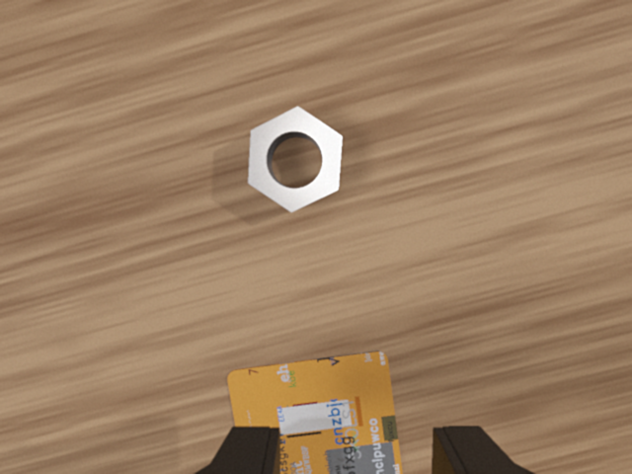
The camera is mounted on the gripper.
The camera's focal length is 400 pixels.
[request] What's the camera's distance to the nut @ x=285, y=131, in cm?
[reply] I'd say 11.3 cm.
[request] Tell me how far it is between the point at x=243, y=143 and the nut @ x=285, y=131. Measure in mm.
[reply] 20 mm
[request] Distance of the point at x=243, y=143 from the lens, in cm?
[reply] 12.7 cm or so.
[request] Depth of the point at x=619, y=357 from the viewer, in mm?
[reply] The camera is 133 mm from the point at x=619, y=357.
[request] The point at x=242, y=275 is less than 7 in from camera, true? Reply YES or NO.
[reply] YES
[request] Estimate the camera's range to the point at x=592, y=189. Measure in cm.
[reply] It's about 12.7 cm away.
